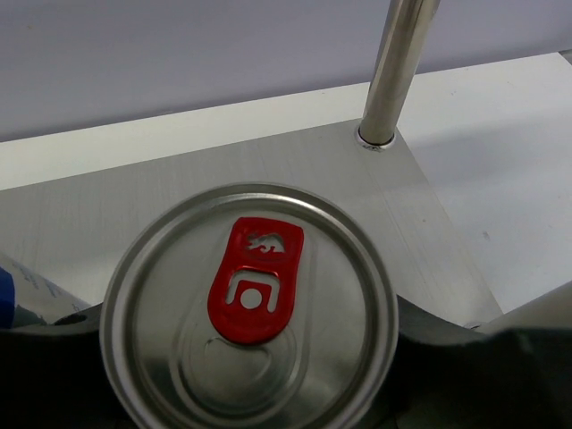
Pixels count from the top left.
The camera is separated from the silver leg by eight inches.
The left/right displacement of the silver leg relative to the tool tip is three inches right.
